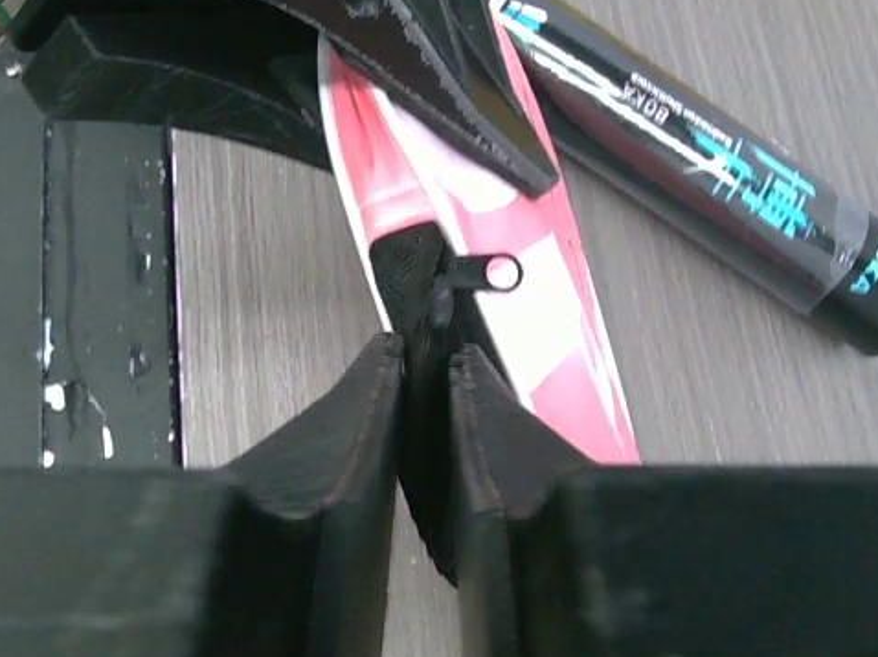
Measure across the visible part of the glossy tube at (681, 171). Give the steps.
Physical size ≈ 6.2 cm
Edge pixels: (654, 211), (722, 113)
Size in pixels = √((722 - 654)² + (211 - 113)²) = 119 px
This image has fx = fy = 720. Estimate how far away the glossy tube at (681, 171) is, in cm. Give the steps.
Distance from the camera = focal length × physical size / size in pixels = 720 × 6.2 / 119 = 37.5 cm
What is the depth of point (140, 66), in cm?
13.9
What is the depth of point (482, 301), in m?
0.159
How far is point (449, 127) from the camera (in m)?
0.176
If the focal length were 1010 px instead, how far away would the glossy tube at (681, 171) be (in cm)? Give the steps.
Distance from the camera = focal length × physical size / size in pixels = 1010 × 6.2 / 119 = 52.6 cm
